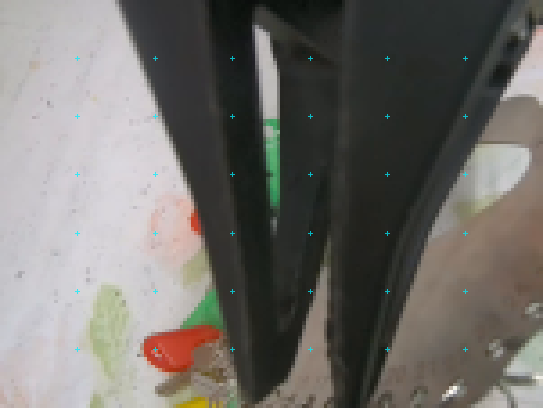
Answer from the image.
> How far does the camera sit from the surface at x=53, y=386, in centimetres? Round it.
28
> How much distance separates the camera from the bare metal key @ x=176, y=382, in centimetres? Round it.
23
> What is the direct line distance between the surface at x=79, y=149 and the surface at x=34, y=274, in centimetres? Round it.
9
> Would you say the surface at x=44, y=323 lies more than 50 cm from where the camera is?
no
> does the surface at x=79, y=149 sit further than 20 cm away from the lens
yes
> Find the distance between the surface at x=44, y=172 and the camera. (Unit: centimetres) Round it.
37
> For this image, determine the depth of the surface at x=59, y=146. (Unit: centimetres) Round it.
37
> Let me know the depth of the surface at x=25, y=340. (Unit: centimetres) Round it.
31
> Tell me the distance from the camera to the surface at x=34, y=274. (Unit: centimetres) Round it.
33
